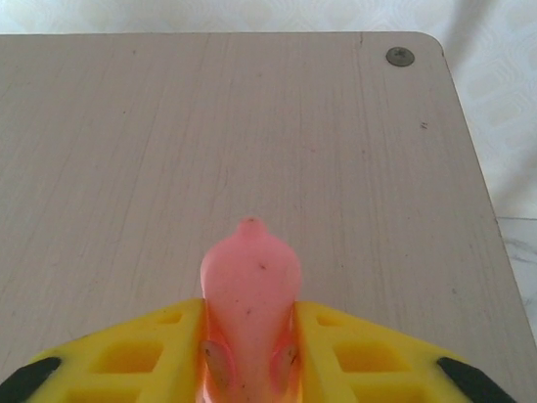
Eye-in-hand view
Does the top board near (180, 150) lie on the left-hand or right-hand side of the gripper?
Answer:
Left
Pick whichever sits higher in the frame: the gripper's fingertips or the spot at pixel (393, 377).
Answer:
The gripper's fingertips
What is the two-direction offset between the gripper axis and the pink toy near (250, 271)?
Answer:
0.0 centimeters right and 1.3 centimeters up
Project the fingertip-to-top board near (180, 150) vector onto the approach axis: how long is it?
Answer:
~7.2 centimeters
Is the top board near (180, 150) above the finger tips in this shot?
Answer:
Yes
